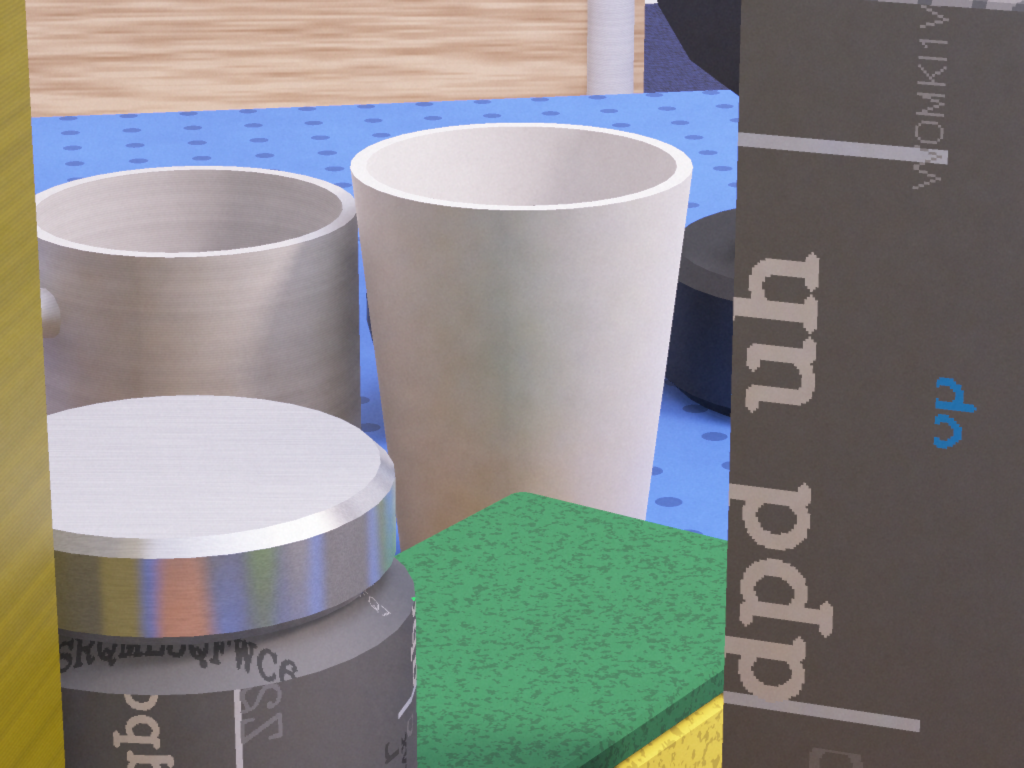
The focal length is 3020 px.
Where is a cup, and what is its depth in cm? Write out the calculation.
Position in the image: (519, 312)
Endpoints: (374, 345), (673, 306)
Apparent size = sqrt((673 - 374)^2 + (345 - 306)^2) = 302 px
True size: about 5.9 cm
Distance = focal length * true size / apparent size = 3020 * 5.9 / 302 = 59.0 cm
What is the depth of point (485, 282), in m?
0.567
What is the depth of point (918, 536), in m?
0.409
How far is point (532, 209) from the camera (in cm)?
56.1
